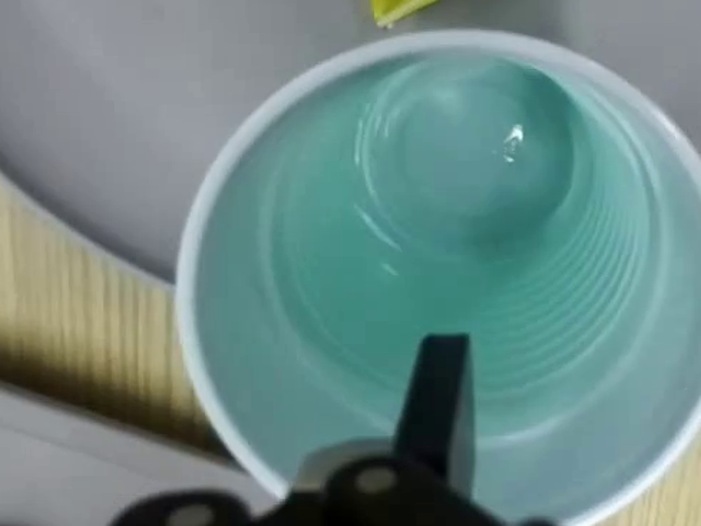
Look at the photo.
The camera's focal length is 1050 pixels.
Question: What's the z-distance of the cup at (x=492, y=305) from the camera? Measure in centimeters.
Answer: The depth is 25.8 cm.

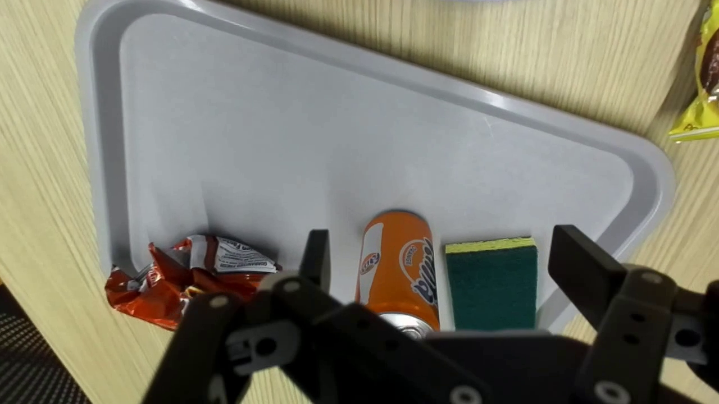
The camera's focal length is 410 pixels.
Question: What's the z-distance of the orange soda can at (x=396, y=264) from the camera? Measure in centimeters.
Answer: The depth is 27.0 cm.

